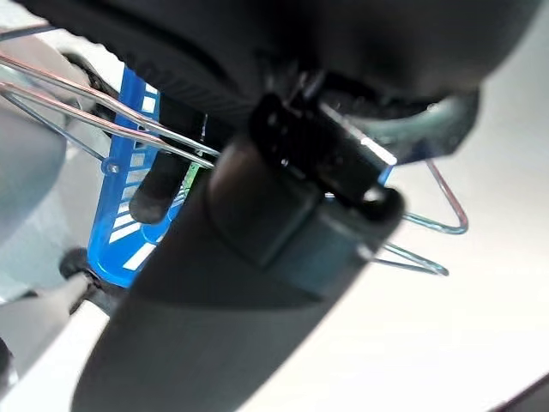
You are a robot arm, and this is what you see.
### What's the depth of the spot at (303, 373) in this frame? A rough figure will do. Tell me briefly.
Roughly 0.66 m from the viewpoint.

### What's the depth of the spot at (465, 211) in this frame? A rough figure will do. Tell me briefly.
Roughly 0.70 m from the viewpoint.

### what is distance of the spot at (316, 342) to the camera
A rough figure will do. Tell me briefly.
0.66 m, roughly.

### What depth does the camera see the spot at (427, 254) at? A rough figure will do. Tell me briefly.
About 0.70 m.

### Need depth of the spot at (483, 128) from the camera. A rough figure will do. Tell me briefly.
Its depth is about 0.66 m.

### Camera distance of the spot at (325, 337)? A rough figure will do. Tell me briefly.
It's about 0.66 m away.

